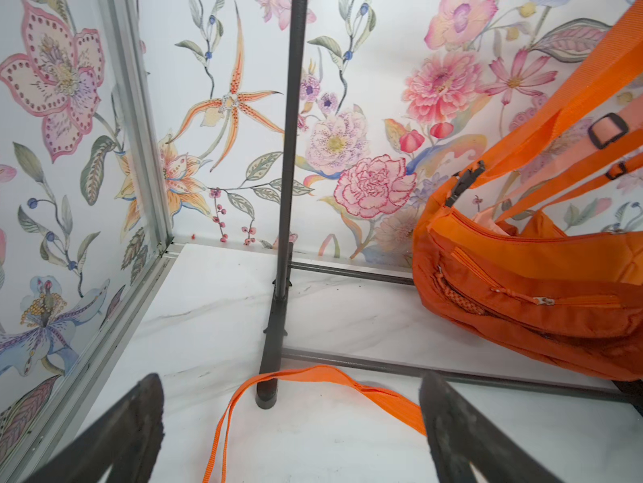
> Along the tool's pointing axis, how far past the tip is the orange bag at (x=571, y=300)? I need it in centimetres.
20.5 cm ahead.
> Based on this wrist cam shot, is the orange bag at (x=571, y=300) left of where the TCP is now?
No.
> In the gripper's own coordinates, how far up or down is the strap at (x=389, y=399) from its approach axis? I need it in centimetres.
For the arm to point straight at the strap at (x=389, y=399), its up/down shift in the gripper frame is 25.9 cm down.
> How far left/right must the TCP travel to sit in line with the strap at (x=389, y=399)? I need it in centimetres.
From here, 12.9 cm to the right.
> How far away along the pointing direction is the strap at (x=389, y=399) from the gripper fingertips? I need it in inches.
About 6.6 in along the axis.
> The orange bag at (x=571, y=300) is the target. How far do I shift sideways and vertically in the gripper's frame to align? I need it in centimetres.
It's 35.0 cm to the right and 13.4 cm down in the gripper's frame.
